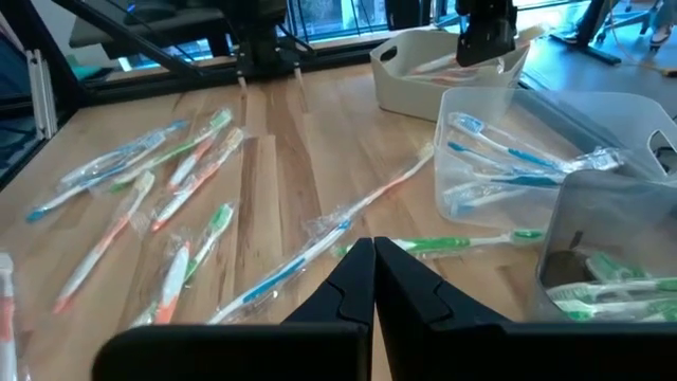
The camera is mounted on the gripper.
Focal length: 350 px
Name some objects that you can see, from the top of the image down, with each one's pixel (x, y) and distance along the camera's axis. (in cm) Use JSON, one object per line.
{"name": "black office chair", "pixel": [628, 18], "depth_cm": 296.7}
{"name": "black office chair", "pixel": [196, 22], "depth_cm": 85.3}
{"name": "beige plastic basket", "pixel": [396, 93], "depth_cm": 48.8}
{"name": "green toothbrush", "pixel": [220, 120], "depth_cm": 50.8}
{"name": "blue toothbrush", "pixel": [464, 123], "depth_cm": 37.2}
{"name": "blue toothbrush", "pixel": [457, 147], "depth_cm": 38.9}
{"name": "clear plastic bin", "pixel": [502, 156], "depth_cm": 36.1}
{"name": "blue toothbrush", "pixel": [126, 156], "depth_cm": 46.3}
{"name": "blue toothbrush", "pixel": [525, 180], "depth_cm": 33.1}
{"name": "blue toothbrush", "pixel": [38, 213], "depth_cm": 39.1}
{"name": "green toothbrush", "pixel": [221, 219], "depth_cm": 35.5}
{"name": "green toothbrush", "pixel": [418, 247], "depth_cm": 30.9}
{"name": "clear plastic bin", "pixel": [609, 253], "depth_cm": 27.7}
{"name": "green toothbrush", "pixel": [605, 269], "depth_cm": 26.2}
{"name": "blue toothbrush", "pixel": [282, 274], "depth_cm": 29.8}
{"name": "green toothbrush", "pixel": [585, 292], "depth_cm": 23.7}
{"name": "green toothbrush", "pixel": [658, 308], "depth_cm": 21.5}

